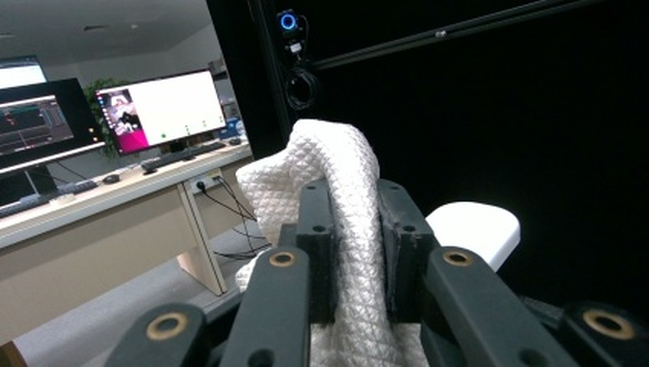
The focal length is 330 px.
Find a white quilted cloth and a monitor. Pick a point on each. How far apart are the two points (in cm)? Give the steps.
White quilted cloth: pixel (377, 346), depth ~ 7.9 cm
Monitor: pixel (163, 110), depth ~ 181.9 cm
Difference in the image plane ~ 100.1 cm
Depth difference = 181.9 - 7.9 = 174.0 cm
Total distance = sqrt(difference in the image plane**2 + depth difference**2) = sqrt(100.1**2 + 174.0**2) = 200.7 cm
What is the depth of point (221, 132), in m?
2.039
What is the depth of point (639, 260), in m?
0.877
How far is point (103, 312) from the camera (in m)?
1.912
